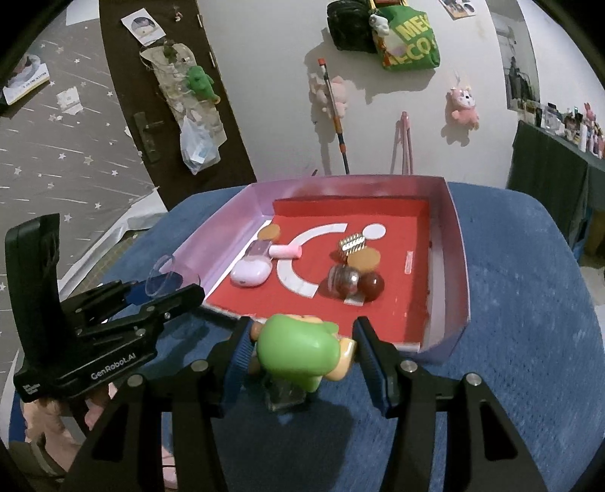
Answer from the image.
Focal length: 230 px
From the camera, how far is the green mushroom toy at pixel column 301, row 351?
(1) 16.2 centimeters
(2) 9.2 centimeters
2

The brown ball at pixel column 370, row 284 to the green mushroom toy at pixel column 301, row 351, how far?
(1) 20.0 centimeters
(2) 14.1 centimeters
2

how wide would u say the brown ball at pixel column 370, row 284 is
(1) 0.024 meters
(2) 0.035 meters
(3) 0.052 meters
1

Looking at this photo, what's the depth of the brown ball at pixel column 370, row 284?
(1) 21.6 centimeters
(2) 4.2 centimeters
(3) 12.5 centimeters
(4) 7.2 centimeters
1

